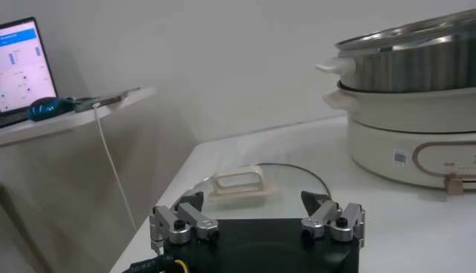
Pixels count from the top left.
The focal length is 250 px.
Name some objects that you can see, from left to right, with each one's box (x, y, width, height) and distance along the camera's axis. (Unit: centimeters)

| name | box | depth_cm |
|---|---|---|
| laptop | [0, 17, 57, 111] | 69.0 |
| blue computer mouse | [28, 97, 47, 24] | 46.7 |
| glass pot lid | [183, 163, 146, 57] | 39.6 |
| white electric cooker | [318, 10, 158, 184] | 31.2 |
| stainless steel steamer pot | [318, 9, 158, 84] | 28.1 |

